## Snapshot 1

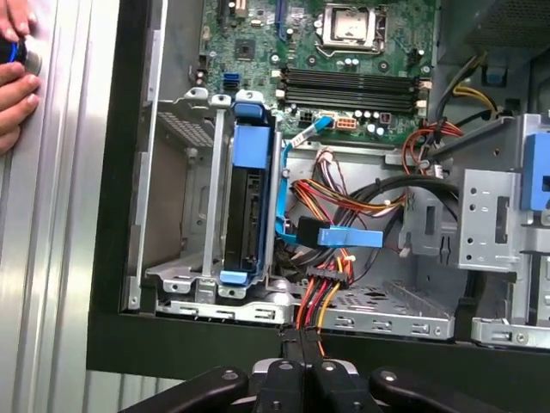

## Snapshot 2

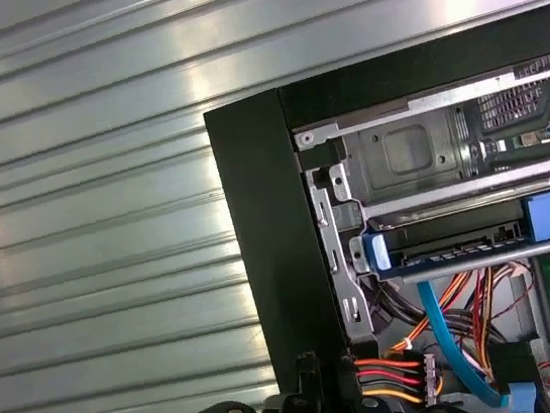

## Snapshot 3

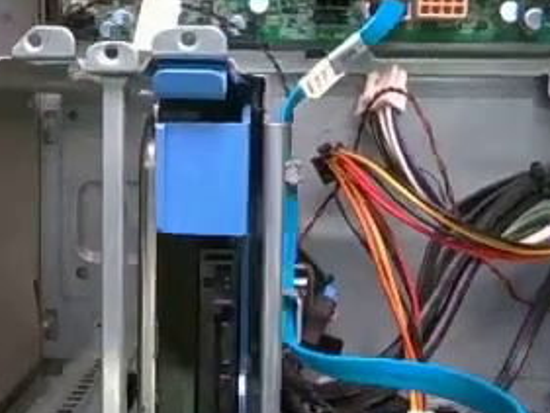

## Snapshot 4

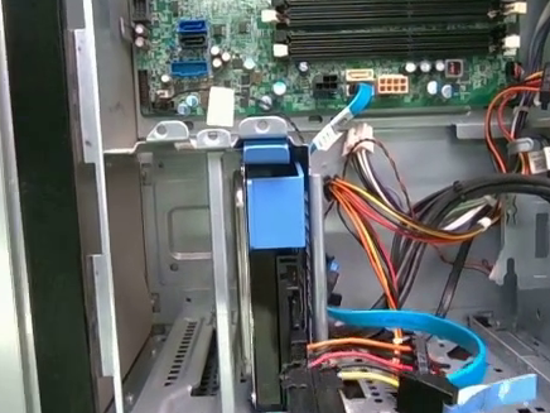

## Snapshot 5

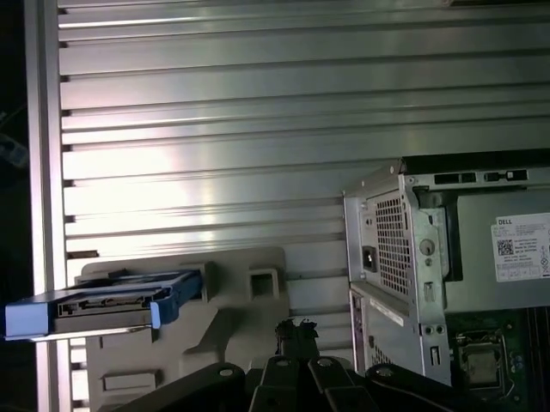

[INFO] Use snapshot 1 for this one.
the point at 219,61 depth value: 36 centimetres
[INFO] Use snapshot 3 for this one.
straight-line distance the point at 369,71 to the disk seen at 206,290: 17 centimetres
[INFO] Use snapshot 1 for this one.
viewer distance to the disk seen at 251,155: 22 centimetres
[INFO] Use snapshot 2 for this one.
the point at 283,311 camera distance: 18 centimetres
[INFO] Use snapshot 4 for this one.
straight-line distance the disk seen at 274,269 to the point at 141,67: 19 centimetres
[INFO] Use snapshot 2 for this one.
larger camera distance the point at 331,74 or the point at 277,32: the point at 277,32
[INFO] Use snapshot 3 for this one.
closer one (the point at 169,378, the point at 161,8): the point at 169,378
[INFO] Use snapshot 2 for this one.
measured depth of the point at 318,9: 34 centimetres
